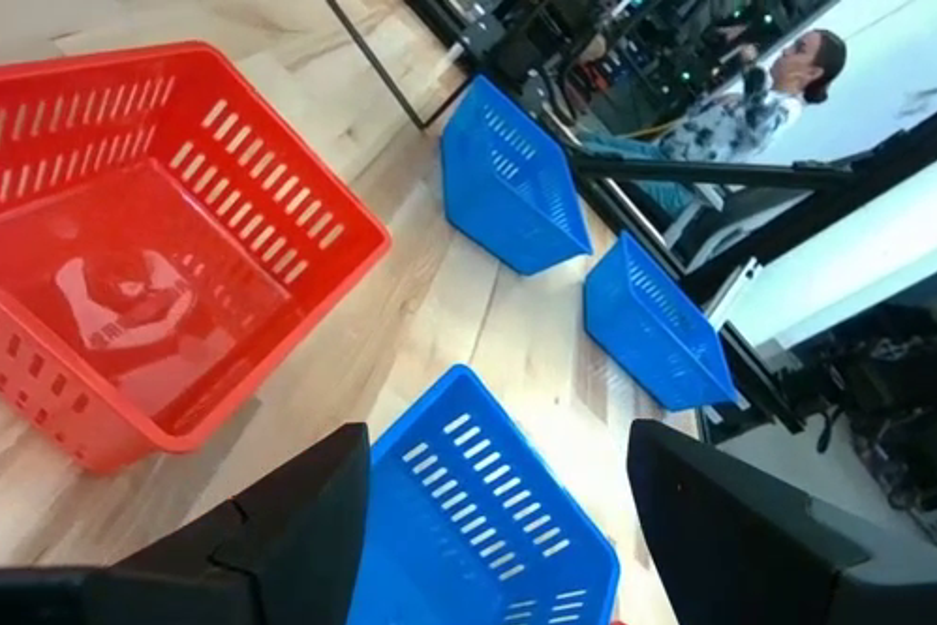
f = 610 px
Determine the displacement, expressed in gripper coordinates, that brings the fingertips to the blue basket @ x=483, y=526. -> Right: 0.008 m, down: 0.118 m, forward: 0.137 m.
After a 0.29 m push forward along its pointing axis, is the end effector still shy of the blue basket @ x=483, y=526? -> No.
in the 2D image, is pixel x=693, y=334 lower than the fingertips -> No.
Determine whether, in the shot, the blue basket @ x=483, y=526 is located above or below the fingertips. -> Below.
